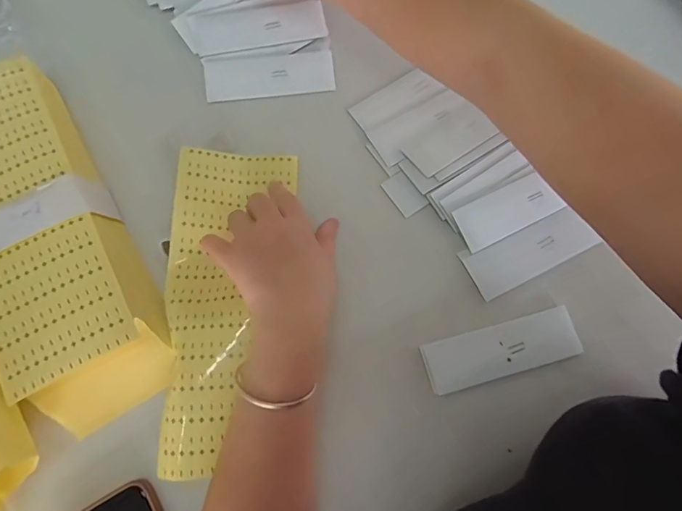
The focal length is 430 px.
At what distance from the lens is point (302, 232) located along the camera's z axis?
0.368m

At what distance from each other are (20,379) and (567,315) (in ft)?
1.534

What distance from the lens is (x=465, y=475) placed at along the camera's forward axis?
37.2 cm

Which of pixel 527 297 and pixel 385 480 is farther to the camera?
pixel 527 297

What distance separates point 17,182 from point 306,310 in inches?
11.27

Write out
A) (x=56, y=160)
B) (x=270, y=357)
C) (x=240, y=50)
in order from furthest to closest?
(x=240, y=50)
(x=56, y=160)
(x=270, y=357)

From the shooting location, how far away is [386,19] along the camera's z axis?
360 millimetres

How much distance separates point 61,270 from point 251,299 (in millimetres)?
171

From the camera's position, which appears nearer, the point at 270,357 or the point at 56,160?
the point at 270,357

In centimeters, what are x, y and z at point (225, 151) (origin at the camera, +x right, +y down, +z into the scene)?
(-11.5, -10.5, 43.5)

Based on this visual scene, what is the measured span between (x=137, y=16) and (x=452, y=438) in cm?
54.2

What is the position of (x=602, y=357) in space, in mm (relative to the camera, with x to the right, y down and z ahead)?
(230, 90, 385)

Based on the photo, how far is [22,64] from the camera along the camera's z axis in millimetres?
420

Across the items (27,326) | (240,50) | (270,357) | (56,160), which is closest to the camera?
(270,357)

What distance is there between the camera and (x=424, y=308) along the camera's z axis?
16.30 inches

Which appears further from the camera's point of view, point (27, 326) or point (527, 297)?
point (527, 297)

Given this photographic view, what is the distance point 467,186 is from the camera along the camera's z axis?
0.409 metres

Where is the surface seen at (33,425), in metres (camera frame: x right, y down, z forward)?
(-0.254, 0.141, 0.355)

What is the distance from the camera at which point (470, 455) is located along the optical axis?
0.375 metres

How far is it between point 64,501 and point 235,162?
0.330m

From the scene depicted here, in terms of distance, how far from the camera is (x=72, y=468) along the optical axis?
14.27 inches

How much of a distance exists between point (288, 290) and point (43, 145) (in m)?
0.273

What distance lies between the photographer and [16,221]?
0.368m
